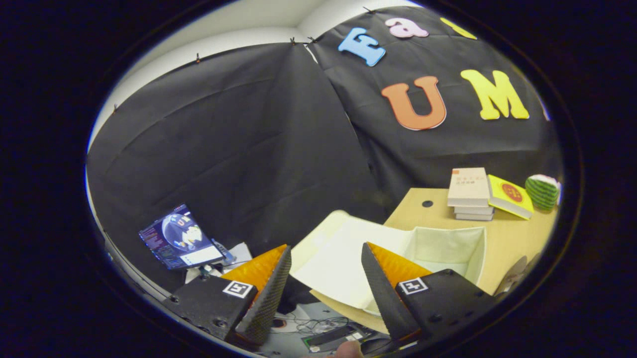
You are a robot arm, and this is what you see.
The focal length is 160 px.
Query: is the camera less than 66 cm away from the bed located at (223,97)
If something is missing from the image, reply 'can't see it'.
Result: can't see it
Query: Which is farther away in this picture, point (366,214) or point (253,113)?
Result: point (366,214)
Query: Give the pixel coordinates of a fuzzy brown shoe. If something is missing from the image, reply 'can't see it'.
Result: can't see it
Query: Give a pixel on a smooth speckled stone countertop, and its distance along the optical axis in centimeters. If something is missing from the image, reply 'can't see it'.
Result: can't see it
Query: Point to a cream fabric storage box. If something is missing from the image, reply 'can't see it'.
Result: (448,246)
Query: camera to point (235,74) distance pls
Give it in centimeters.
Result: 66.2
